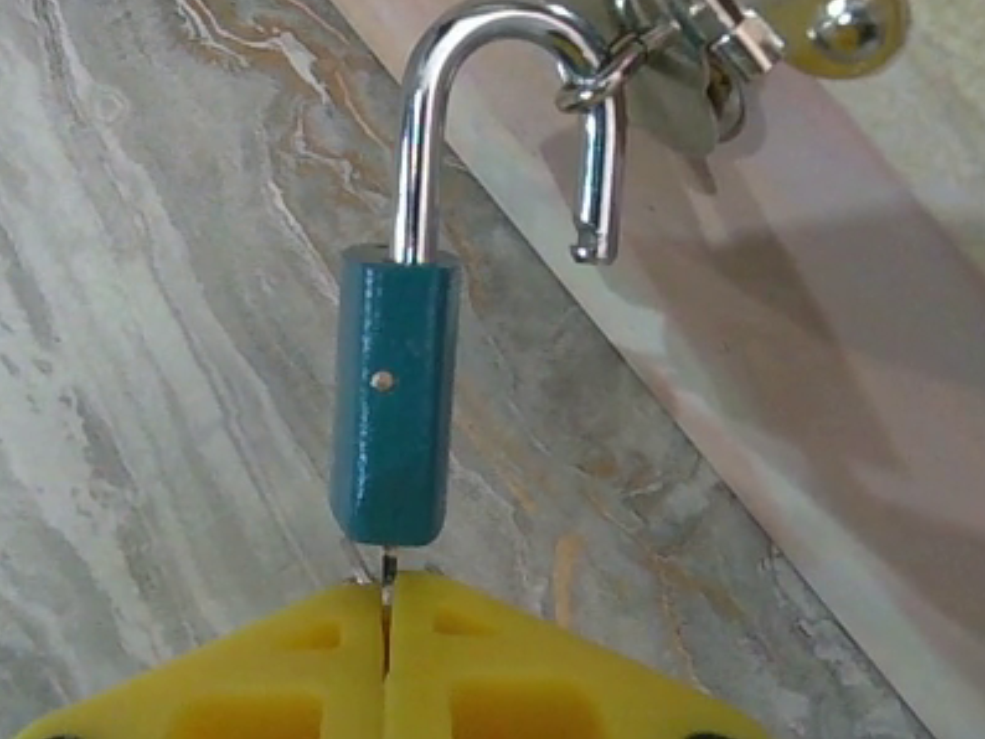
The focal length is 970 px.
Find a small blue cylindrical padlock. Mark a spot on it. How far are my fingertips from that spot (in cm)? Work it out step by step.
Where the fingertips would meet: pixel (384, 629), depth ≈ 9.4 cm
Small blue cylindrical padlock: pixel (400, 306), depth ≈ 8.3 cm
Ahead = object depth − fingertip depth = 8.3 − 9.4 = -1.1 cm
Right of the fingertips ≈ 0.1 cm
Down from the fingertips ≈ -3.2 cm
Total distance = √(ahead² + right² + down²) = √((-1.1)² + 0.1² + (-3.2)²) = 3.4 cm
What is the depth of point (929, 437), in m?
0.09
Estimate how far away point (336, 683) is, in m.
0.07
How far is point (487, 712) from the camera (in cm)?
7.2
